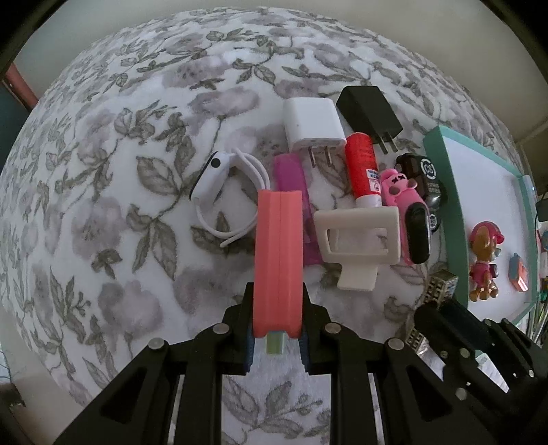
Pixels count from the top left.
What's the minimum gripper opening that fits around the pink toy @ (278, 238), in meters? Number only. 0.020
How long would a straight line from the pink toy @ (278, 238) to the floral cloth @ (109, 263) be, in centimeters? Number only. 13.9
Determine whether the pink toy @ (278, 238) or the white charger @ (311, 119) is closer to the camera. pink toy
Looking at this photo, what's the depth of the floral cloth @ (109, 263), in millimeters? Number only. 129
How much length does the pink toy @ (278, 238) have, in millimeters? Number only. 61
